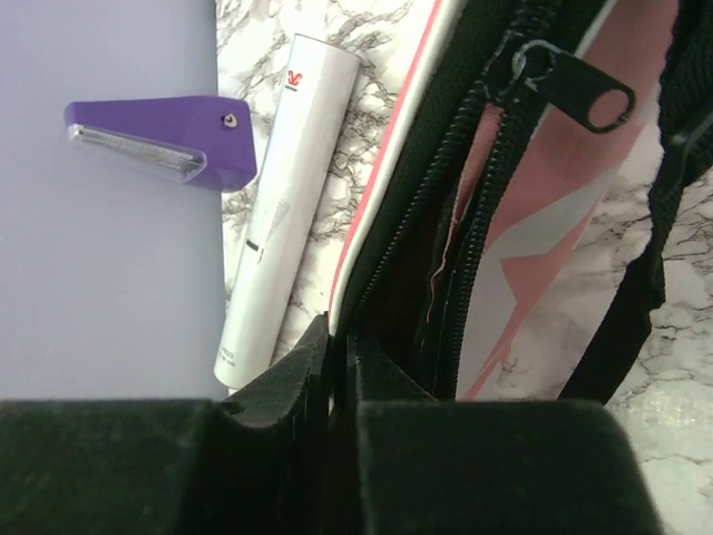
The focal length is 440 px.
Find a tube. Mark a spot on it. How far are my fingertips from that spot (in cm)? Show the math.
Where the fingertips would meet: at (341, 327), depth ~ 14.9 cm
Tube: at (284, 202), depth ~ 43.9 cm
Forward = object depth - fingertip depth = 43.9 - 14.9 = 29.0 cm
Right of the fingertips ~ -6.9 cm
Down from the fingertips ~ -8.7 cm
Distance = sqrt(forward**2 + right**2 + down**2) = sqrt(29.0**2 + (-6.9)**2 + (-8.7)**2) = 31.1 cm
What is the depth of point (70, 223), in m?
0.545
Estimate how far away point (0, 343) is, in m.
0.499
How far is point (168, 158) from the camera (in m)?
0.527
